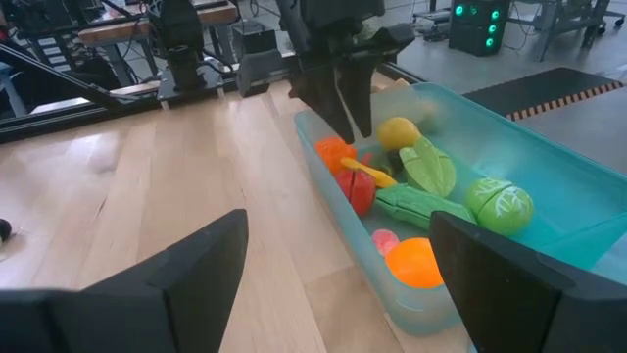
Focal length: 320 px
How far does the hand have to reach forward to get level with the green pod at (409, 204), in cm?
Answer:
Estimated 16.3 centimetres.
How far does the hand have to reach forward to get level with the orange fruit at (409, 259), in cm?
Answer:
Estimated 8.7 centimetres.
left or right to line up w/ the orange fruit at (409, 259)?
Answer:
Pretty sure it's right.
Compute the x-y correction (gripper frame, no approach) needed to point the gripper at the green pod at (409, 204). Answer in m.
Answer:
The sideways and vertical offset from the gripper's axis to the green pod at (409, 204) is 0.077 metres to the right and 0.070 metres down.
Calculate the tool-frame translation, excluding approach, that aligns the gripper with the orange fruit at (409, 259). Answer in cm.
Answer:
Move 5.6 centimetres to the right and 7.5 centimetres down.
